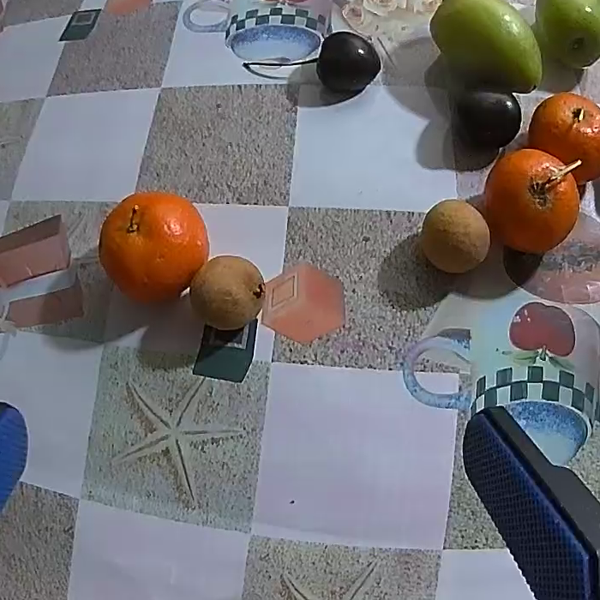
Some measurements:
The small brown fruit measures 1.0 inches across.
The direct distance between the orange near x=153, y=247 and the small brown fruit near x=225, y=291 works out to 1.1 inches.
